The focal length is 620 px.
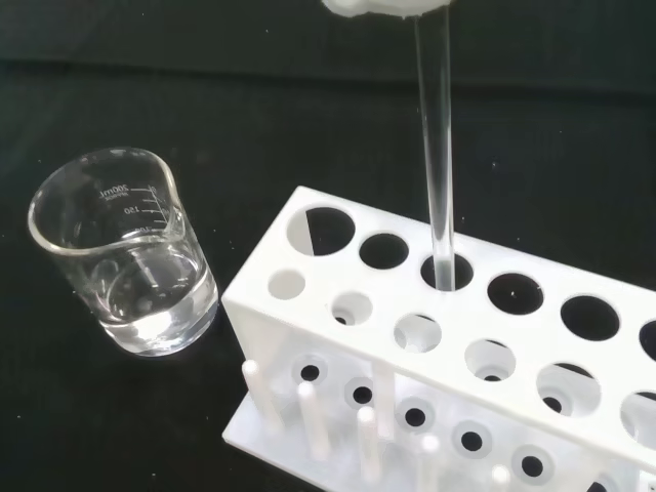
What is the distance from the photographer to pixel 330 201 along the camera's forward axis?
0.292 metres

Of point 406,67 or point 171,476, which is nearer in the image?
point 171,476

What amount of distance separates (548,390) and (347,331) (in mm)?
130

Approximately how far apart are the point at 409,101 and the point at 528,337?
26.9 centimetres

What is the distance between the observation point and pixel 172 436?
0.322 m

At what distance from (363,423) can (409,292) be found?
56 millimetres

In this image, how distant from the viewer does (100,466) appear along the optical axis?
1.037 feet

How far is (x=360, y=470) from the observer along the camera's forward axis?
29.6 centimetres

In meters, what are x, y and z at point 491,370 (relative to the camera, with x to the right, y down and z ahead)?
(0.082, 0.064, 0.323)

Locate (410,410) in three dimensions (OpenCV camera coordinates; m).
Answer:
(0.040, 0.082, 0.315)

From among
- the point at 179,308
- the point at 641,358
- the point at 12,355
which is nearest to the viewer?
the point at 641,358

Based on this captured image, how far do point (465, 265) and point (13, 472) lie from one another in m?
0.247

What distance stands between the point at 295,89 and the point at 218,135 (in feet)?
0.238

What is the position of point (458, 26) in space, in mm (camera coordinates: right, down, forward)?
(105, -182, 517)

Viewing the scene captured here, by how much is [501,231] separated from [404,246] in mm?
127

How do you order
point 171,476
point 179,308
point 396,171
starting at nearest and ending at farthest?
1. point 171,476
2. point 179,308
3. point 396,171

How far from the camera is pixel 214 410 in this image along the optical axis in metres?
0.329

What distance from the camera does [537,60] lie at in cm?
48.1

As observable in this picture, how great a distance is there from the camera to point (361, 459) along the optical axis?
10.99 inches

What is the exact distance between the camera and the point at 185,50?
20.96 inches

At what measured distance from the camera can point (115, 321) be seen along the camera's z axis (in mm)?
324

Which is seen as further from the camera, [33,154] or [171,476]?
[33,154]

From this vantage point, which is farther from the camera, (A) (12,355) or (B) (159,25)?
(B) (159,25)
